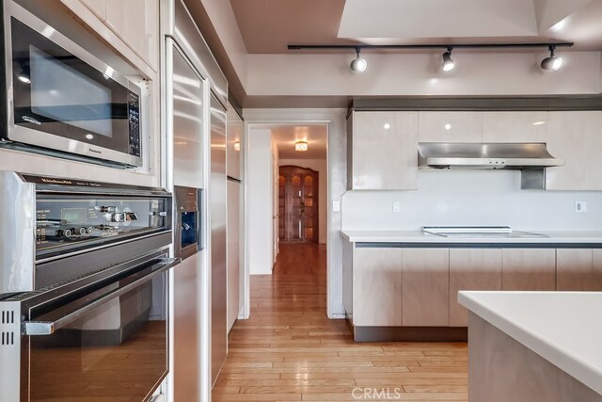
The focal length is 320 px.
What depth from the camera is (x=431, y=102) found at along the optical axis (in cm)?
282

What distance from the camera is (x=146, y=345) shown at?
1.03 metres

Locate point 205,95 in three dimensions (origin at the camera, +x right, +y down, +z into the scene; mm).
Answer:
(-484, -534, 1648)

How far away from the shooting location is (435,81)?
2.73 meters

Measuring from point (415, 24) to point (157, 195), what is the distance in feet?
7.27

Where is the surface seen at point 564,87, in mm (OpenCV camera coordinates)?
(2214, -955, 2727)

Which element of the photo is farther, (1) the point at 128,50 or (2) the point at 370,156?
(2) the point at 370,156

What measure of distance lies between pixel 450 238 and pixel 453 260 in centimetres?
18

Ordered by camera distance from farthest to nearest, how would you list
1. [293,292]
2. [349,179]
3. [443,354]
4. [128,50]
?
[293,292] → [349,179] → [443,354] → [128,50]

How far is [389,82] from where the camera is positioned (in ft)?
9.00

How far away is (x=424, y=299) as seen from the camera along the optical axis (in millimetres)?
2611

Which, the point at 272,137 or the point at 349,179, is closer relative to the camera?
the point at 349,179

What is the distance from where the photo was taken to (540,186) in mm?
2914

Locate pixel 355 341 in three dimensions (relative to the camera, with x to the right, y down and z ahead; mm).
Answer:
(442, 1145, 2654)

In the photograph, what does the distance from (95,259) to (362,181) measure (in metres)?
2.36

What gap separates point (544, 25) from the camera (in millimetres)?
2283

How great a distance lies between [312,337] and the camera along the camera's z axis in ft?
8.96

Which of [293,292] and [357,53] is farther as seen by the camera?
[293,292]

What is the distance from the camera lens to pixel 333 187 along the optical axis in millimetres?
3160

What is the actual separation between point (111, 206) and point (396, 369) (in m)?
2.16

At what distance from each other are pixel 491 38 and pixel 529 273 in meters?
1.84

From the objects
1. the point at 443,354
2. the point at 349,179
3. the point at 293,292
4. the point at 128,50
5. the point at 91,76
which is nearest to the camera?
the point at 91,76

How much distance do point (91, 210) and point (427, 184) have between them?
115 inches
